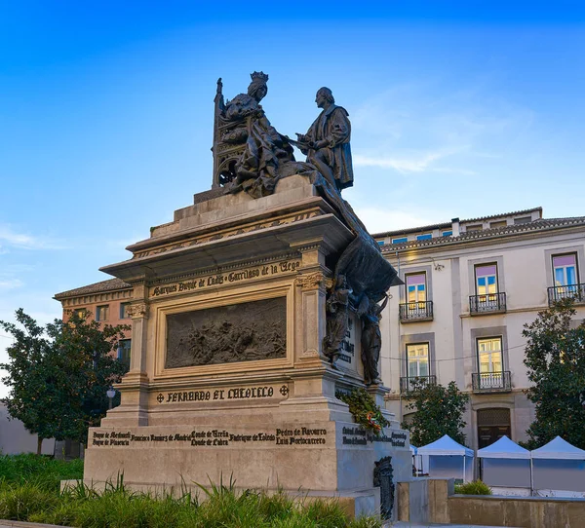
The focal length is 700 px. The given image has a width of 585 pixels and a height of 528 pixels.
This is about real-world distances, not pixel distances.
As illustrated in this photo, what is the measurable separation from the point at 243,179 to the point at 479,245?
2768cm

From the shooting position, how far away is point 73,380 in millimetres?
35844

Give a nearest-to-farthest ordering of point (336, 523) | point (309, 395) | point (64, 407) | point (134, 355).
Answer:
point (336, 523) → point (309, 395) → point (134, 355) → point (64, 407)

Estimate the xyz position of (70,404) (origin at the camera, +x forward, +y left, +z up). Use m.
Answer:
(36.16, 11.53, -7.32)

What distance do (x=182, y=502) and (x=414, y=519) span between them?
5101 millimetres

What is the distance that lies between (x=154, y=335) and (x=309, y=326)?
388 centimetres

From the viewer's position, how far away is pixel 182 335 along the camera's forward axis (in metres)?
13.8

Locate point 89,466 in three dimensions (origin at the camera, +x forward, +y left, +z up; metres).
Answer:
(13.52, 3.95, -3.93)

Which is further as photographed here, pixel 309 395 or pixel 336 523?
pixel 309 395

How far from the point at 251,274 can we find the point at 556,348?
853 inches

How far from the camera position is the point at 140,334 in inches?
556

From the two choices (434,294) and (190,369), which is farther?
(434,294)

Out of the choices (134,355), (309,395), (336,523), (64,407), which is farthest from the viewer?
(64,407)

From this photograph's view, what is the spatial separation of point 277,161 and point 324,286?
3257 mm

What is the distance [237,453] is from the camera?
11.5 meters

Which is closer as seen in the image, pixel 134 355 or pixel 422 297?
pixel 134 355

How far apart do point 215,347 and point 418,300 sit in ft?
95.3

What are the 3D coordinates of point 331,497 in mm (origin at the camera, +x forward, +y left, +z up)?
(9688, -550, -3251)

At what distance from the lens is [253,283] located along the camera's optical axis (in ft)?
42.4

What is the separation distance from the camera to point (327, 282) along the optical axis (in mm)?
12242

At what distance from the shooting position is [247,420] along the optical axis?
11945 millimetres

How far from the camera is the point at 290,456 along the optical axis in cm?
1093

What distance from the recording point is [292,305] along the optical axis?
40.2 ft
